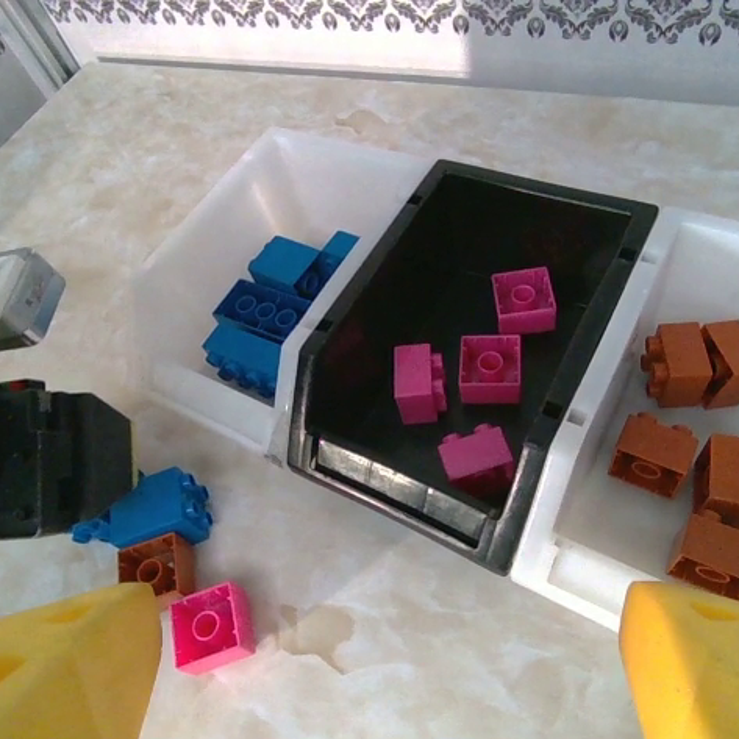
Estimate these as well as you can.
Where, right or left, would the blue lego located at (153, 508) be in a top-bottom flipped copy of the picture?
Left

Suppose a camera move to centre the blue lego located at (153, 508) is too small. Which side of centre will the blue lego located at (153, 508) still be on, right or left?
Left

